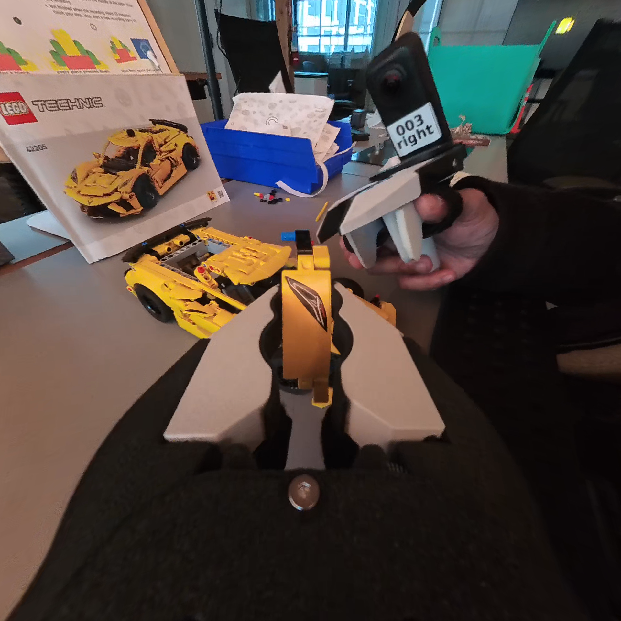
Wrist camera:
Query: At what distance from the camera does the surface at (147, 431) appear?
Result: Close to 64 millimetres.
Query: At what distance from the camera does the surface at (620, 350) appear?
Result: Close to 236 millimetres.
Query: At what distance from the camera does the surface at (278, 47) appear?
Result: Close to 1327 millimetres.
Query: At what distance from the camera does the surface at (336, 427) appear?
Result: Close to 194 millimetres.
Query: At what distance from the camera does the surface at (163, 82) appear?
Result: Close to 387 millimetres.
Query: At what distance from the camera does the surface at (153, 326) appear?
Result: Close to 269 millimetres.
